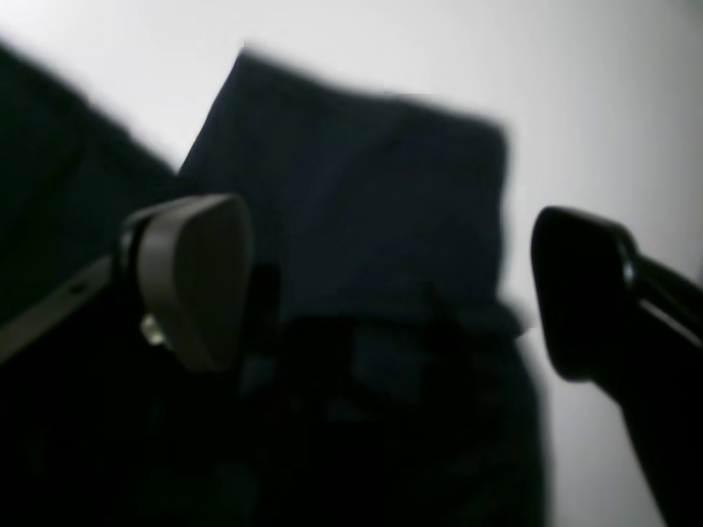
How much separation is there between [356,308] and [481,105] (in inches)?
6.51

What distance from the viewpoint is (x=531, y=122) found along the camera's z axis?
0.928 ft

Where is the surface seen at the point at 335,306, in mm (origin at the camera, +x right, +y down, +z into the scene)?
(-9, 24, 232)

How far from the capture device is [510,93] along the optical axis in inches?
10.98

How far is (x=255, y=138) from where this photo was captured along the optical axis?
226mm

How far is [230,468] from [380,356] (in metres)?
0.097

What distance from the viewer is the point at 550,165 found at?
0.938 ft

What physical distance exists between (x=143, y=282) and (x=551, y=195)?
0.288 m

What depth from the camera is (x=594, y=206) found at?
0.974 feet

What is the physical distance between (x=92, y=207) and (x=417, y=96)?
7.58 inches

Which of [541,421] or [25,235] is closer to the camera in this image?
[25,235]

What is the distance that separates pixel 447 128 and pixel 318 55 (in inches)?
3.59

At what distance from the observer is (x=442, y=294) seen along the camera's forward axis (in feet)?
0.824

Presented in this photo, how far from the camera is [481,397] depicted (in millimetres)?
254

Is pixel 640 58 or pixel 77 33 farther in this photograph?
pixel 640 58

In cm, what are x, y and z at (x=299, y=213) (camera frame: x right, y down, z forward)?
(-2.8, -2.8, 23.0)

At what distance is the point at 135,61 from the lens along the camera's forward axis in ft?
0.695

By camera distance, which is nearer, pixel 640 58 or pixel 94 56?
pixel 94 56

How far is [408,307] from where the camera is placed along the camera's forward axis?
0.244 meters

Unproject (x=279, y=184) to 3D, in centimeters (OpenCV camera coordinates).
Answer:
(-3.9, -4.4, 22.8)

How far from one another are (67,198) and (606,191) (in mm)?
351
